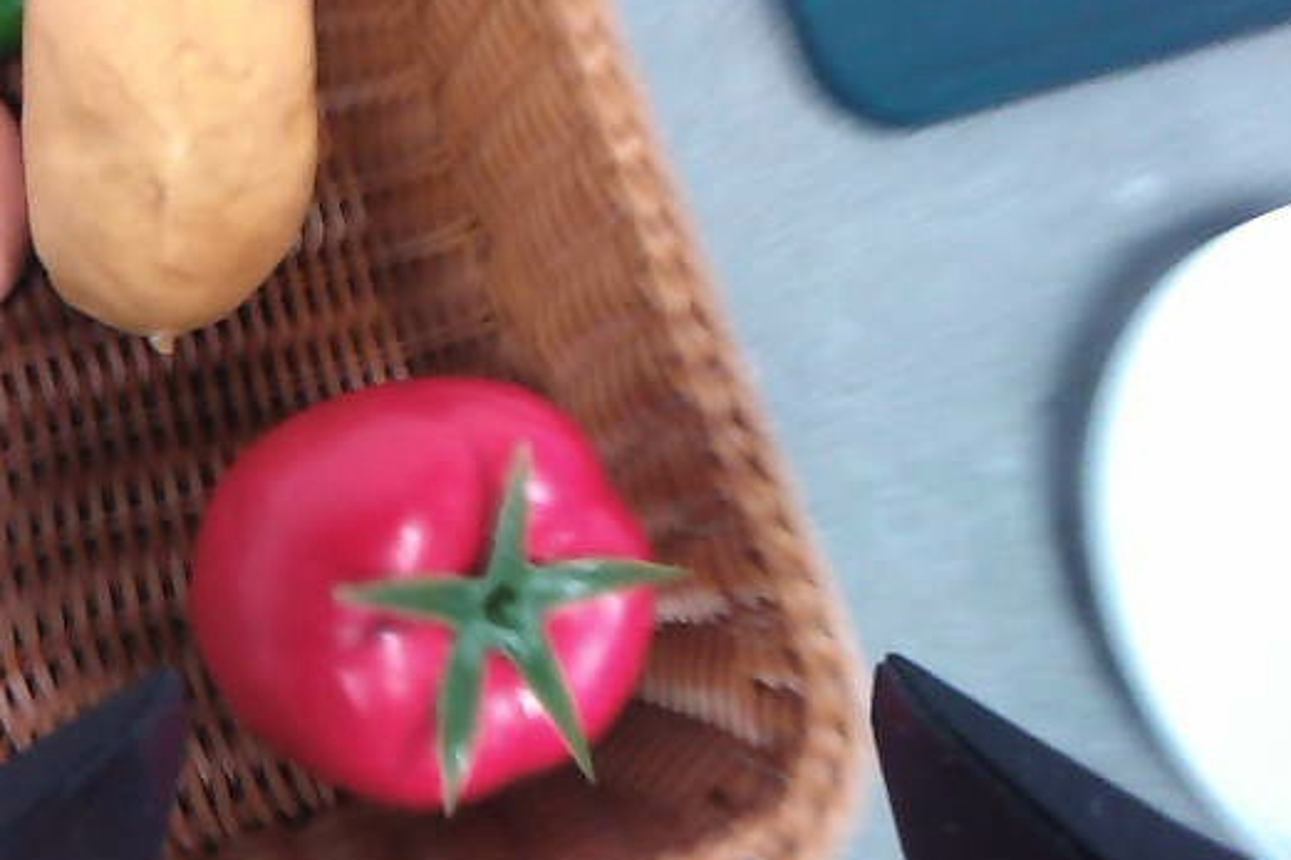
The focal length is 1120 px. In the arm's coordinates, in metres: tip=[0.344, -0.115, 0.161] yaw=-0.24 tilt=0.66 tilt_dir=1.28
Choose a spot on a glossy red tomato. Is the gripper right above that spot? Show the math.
Glossy red tomato: pixel (427, 586)
Going straight down, the gripper lands at: (523, 721)
Gap right in the picture ≈ -0.016 m
Gap up in the picture ≈ 0.020 m
Picture right, in the arm's axes = (cos(yaw), sin(yaw)) = (cos(-0.24), sin(-0.24)) = (0.971, -0.238)
Picture up, in the arm's axes = (-sin(yaw), cos(yaw)) = (0.238, 0.971)
Move = gap right * picture right + gap up * picture up = -0.016 * (0.971, -0.238) + 0.020 * (0.238, 0.971) = (-0.011, 0.023) m
Goal = tip + move = (0.344, -0.115) + (-0.011, 0.023) = (0.333, -0.092) m
Distance to move = sqrt((-0.011)^2 + 0.023^2) = 0.025 m
Lined up (within 0.02 m)? 0.025 >= 0.02, so no
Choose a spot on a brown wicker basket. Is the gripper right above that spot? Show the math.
Brown wicker basket: pixel (700, 348)
Going straight down, the gripper lands at: (523, 721)
Gap right in the picture ≈ 0.034 m
Gap up in the picture ≈ 0.070 m
Picture right, in the arm's axes = (cos(yaw), sin(yaw)) = (cos(-0.24), sin(-0.24)) = (0.971, -0.238)
Picture up, in the arm's axes = (-sin(yaw), cos(yaw)) = (0.238, 0.971)
Move = gap right * picture right + gap up * picture up = 0.034 * (0.971, -0.238) + 0.070 * (0.238, 0.971) = (0.050, 0.060) m
Goal = tip + move = (0.344, -0.115) + (0.050, 0.060) = (0.394, -0.055) m
Distance to move = sqrt(0.050^2 + 0.060^2) = 0.078 m
Lined up (within 0.02 m)? 0.078 >= 0.02, so no
